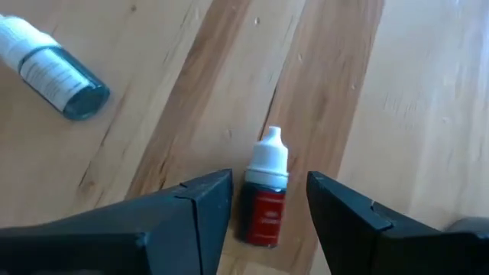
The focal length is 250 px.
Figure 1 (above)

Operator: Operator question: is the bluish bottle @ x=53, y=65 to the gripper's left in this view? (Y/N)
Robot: Y
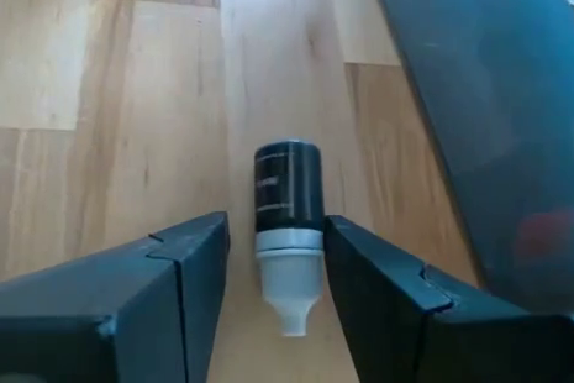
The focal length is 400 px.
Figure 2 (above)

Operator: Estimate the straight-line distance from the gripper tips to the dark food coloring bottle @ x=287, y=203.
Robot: The Euclidean distance from the gripper fingertips to the dark food coloring bottle @ x=287, y=203 is 0.4 inches.
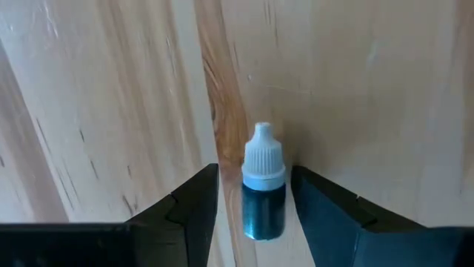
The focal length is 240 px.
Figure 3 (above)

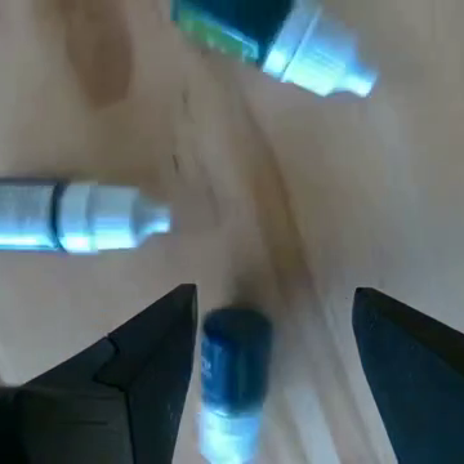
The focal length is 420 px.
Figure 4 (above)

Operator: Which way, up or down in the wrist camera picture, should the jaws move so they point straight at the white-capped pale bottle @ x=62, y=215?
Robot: Going by the hand-eye camera, the hand must shift toward the white-capped pale bottle @ x=62, y=215 up.
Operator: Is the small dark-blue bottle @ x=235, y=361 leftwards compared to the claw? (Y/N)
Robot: Y
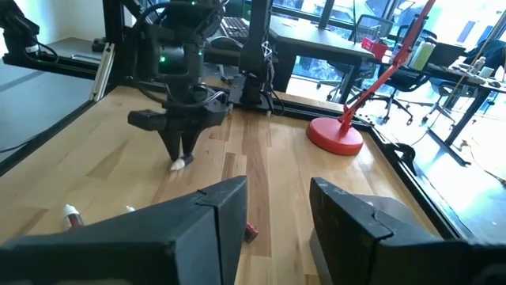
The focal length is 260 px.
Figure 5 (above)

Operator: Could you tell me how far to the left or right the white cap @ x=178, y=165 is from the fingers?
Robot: I need to move sideways to line up with the white cap @ x=178, y=165, and the move is 6.1 inches left.
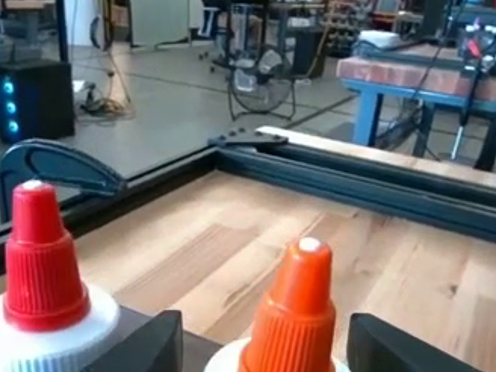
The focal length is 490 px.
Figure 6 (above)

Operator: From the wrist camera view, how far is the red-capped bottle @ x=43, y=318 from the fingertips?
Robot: Measured at the fingertips, my distance to the red-capped bottle @ x=43, y=318 is 1.9 inches.
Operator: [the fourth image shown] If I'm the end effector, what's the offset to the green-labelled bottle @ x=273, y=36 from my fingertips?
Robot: The gripper-frame move from the fingertips to the green-labelled bottle @ x=273, y=36 is 0.1 inches left, 2.6 inches up and 0.3 inches forward.
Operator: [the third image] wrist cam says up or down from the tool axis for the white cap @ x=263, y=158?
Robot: Going by the hand-eye camera, the hand must shift toward the white cap @ x=263, y=158 up.
